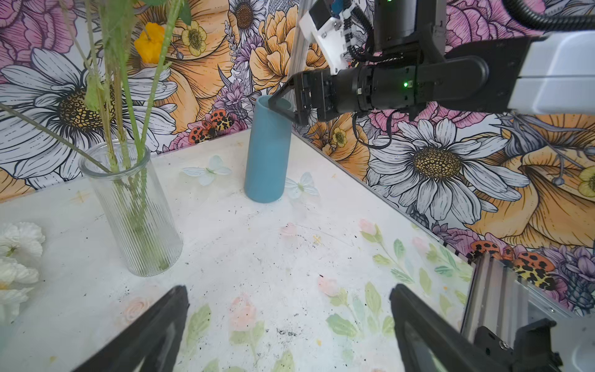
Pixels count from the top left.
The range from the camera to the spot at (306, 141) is 0.779 m.
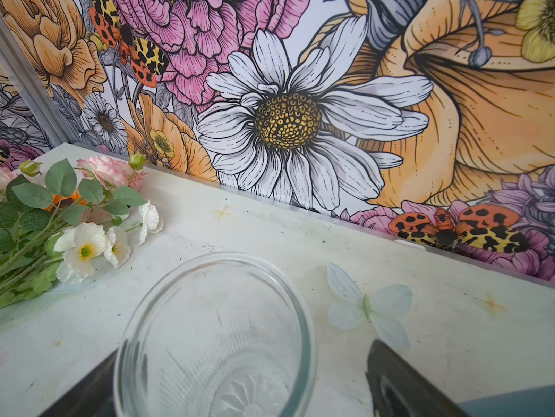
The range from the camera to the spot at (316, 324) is 0.276 m.
